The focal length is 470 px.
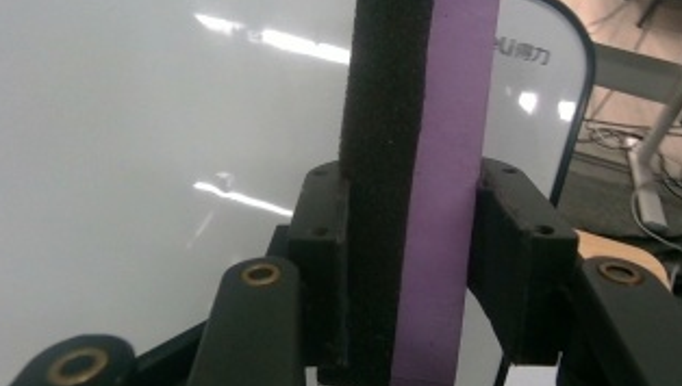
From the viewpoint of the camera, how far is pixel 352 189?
9.7 centimetres

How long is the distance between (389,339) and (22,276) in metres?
0.171

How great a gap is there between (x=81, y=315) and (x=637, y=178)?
1.883m

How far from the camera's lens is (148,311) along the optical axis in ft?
0.612

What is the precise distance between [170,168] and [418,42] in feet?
0.415

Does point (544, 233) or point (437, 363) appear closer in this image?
point (544, 233)

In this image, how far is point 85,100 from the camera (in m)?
0.195

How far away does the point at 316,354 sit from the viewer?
0.080m

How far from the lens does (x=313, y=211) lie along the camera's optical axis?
8.6cm

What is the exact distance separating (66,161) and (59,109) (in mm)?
22

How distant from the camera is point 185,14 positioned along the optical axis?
0.611 ft

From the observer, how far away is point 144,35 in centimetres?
19.0

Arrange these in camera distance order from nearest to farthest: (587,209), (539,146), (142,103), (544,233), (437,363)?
1. (544,233)
2. (437,363)
3. (539,146)
4. (142,103)
5. (587,209)

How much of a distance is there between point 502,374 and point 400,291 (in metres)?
0.088

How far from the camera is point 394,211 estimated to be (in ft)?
0.313

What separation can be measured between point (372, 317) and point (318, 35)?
11.6 cm

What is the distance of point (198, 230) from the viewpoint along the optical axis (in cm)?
18.4

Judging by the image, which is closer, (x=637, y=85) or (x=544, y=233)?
(x=544, y=233)

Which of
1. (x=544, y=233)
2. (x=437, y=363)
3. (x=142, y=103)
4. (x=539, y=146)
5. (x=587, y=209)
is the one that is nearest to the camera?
(x=544, y=233)

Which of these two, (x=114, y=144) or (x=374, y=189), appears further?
(x=114, y=144)

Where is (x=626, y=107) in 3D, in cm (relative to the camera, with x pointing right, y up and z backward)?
(132.4, 39.6, -208.8)

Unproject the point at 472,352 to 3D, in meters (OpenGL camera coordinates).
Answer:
(0.045, -0.055, -0.162)

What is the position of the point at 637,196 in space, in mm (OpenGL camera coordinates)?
(1035, -12, -1583)
